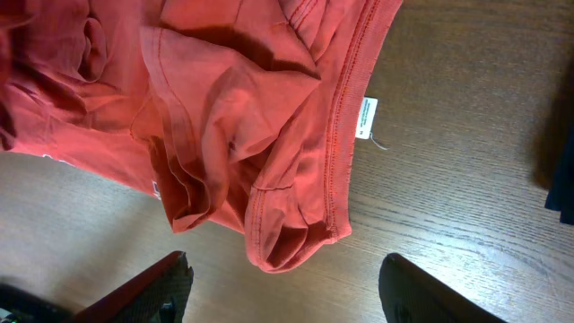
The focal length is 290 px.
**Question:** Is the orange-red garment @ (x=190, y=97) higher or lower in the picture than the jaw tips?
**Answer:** higher

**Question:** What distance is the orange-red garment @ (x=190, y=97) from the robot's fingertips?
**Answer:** 176 mm

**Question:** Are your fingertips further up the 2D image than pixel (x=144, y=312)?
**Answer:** yes

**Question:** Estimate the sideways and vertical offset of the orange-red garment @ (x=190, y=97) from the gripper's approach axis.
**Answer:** 75 mm left and 21 mm up

